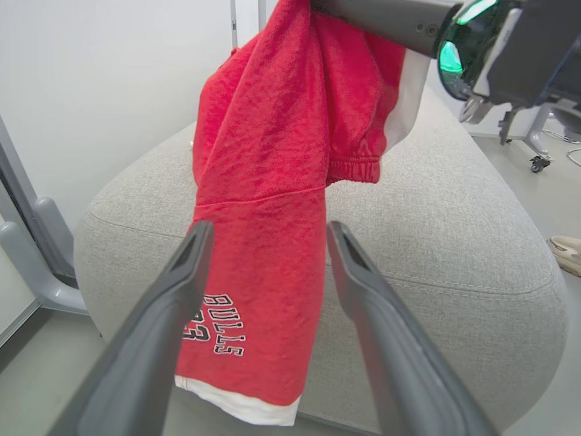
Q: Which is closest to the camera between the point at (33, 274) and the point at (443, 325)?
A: Going with the point at (443, 325).
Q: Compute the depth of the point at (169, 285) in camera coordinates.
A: I'd say 7.6 cm.
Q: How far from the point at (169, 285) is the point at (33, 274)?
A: That's roughly 62.4 cm.
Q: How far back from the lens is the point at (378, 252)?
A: Estimated at 27.2 cm.
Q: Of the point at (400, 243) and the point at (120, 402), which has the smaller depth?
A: That would be the point at (120, 402).
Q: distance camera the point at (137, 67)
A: I'd estimate 71.4 cm.
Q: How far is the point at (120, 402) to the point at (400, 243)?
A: Estimated: 25.8 cm.
